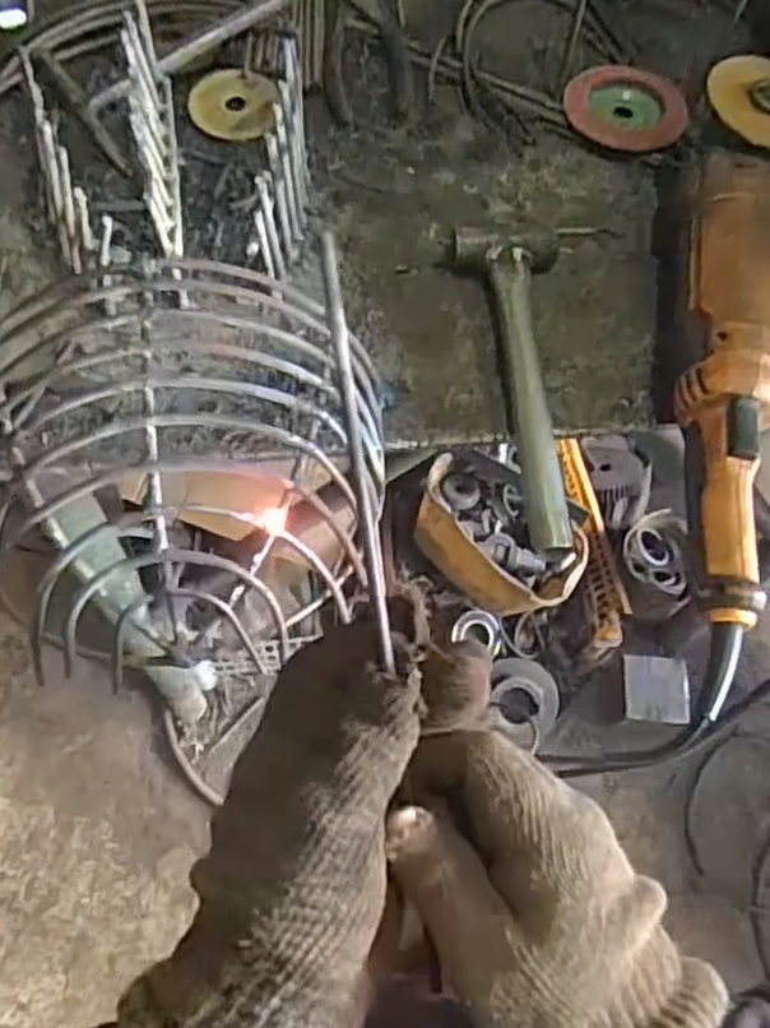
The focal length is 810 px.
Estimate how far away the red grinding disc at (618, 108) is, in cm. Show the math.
Edges: (563, 108), (688, 108)
Physical size ~ 9.8 cm
Apparent size = 688 - 563 = 125 px
Depth = focal length * physical size / apparent size = 810 * 9.8 / 125 = 63.5 cm
